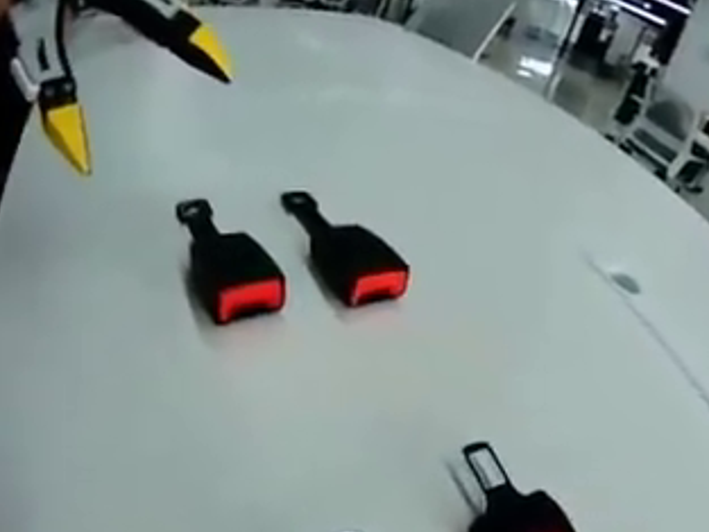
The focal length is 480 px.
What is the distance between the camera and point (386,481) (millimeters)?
Point (386,481) is at a depth of 238 mm.

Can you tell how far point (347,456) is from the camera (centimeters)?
The range from the camera to point (347,456) is 24.6 cm.

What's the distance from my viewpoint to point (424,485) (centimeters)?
The camera sees point (424,485) at a depth of 24.1 cm.

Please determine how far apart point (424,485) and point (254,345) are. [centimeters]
As the crow flies, point (424,485) to point (254,345) is 13.6 cm.

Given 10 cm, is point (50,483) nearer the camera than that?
nope

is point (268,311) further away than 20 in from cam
nope

